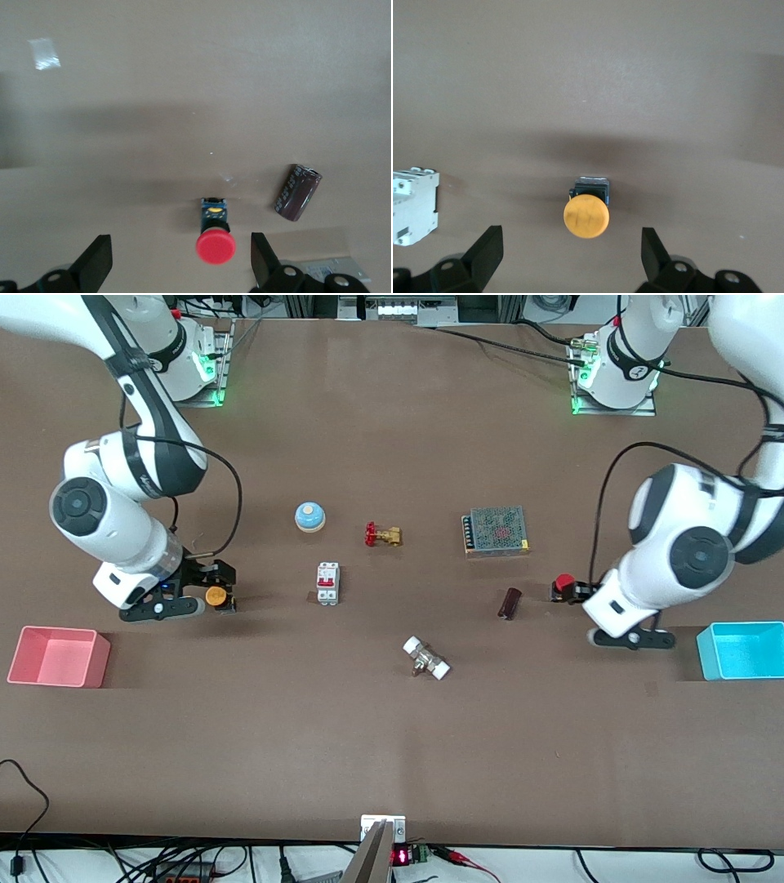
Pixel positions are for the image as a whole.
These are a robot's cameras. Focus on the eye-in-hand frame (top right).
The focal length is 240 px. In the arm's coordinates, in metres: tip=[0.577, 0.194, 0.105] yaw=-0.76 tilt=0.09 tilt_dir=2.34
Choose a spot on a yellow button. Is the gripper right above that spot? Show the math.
Yellow button: at (586, 216)
Where the gripper would land: (580, 213)
Offset right in the image ≈ 0.005 m
Offset up in the image ≈ -0.002 m
Image right, in the arm's axes = (cos(yaw), sin(yaw)) = (cos(-0.76), sin(-0.76)) = (0.725, -0.689)
Image up, in the arm's axes = (-sin(yaw), cos(yaw)) = (0.689, 0.725)
Move = offset right * image right + offset up * image up = 0.005 * (0.725, -0.689) + (-0.002) * (0.689, 0.725) = (0.002, -0.005) m
Goal = tip + move = (0.577, 0.194) + (0.002, -0.005) = (0.579, 0.189) m
Distance to move = sqrt(0.002^2 + (-0.005)^2) = 0.005 m
Lined up (within 0.02 m)? 0.005 < 0.02, so yes
